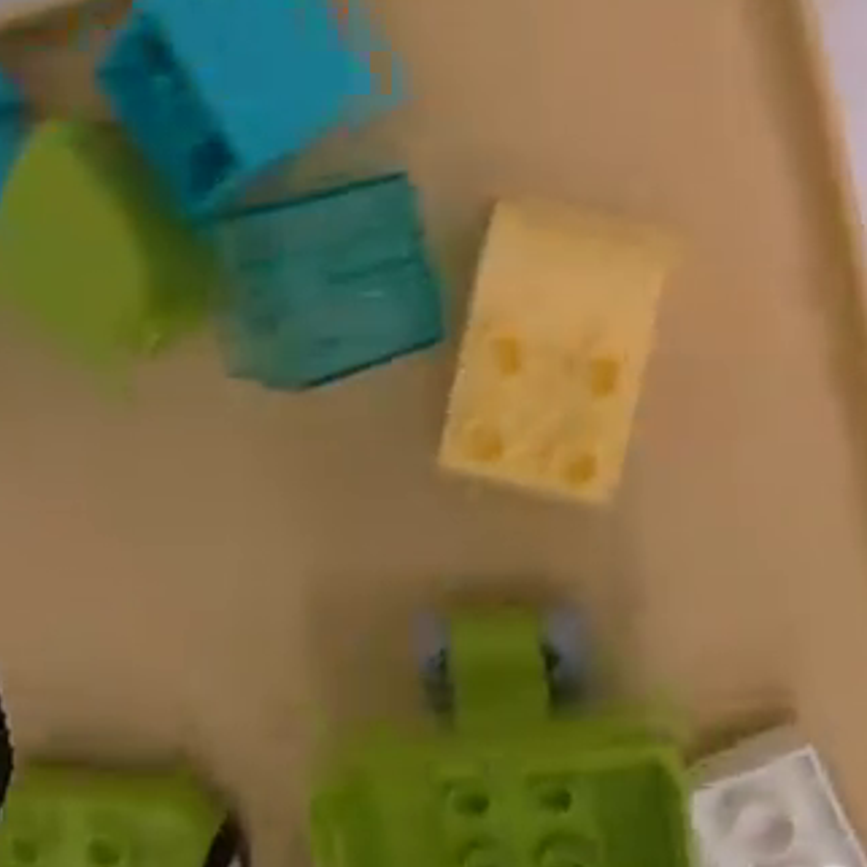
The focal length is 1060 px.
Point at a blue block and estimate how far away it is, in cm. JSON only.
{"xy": [330, 282], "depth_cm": 18.9}
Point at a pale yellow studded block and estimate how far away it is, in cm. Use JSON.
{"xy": [571, 282], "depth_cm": 18.4}
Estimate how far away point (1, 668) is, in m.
0.229
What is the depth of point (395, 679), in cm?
22.2
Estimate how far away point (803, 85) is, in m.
0.191
